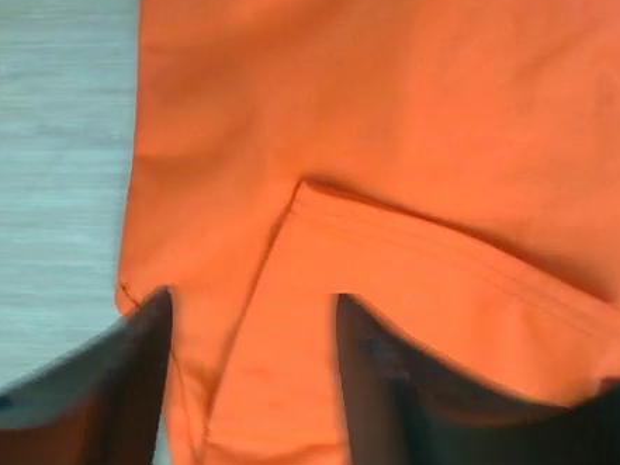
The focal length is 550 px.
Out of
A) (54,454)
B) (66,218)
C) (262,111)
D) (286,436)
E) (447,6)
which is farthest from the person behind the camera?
(286,436)

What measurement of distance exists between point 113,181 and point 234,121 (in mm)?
60

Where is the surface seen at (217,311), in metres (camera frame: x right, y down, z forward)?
(-0.043, 0.037, 0.255)

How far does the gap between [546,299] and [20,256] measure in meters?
0.236

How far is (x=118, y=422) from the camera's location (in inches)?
3.38

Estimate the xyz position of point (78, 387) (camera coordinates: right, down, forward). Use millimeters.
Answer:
(-34, 22, 78)

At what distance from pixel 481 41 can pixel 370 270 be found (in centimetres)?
10.0

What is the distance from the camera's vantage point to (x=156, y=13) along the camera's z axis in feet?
0.640

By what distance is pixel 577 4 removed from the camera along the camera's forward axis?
0.188m

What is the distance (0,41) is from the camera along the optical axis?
0.205 m

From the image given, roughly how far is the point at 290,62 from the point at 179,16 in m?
0.043

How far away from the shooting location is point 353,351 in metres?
0.115

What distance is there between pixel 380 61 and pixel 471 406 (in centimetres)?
15.5

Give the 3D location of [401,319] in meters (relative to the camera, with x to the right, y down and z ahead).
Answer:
(0.040, 0.039, 0.251)

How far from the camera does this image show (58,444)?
0.198 ft

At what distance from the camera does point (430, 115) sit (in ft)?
0.682

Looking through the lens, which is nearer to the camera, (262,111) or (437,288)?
(262,111)

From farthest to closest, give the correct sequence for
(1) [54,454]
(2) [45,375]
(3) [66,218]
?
(3) [66,218]
(2) [45,375]
(1) [54,454]

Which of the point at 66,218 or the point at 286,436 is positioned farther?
the point at 286,436

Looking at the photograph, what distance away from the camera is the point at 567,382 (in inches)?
10.12

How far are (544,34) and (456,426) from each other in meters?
0.173

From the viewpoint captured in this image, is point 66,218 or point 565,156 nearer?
point 565,156

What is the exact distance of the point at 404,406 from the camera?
0.078m
